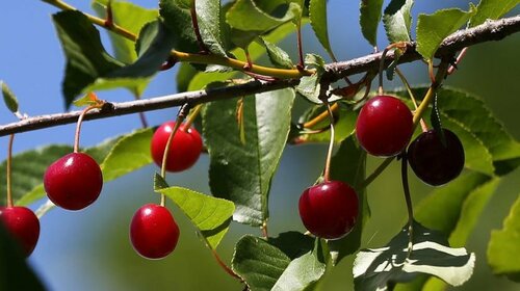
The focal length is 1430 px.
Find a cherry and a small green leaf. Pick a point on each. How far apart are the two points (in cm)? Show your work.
Cherry: pixel (384, 126), depth ~ 39.5 cm
Small green leaf: pixel (250, 157), depth ~ 47.1 cm
Difference in the image plane ~ 3.9 cm
Depth difference = 47.1 - 39.5 = 7.6 cm
Total distance = sqrt(difference in the image plane**2 + depth difference**2) = sqrt(3.9**2 + 7.6**2) = 8.5 cm
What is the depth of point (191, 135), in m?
0.50
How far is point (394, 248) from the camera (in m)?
0.41
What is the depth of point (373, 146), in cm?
39.9
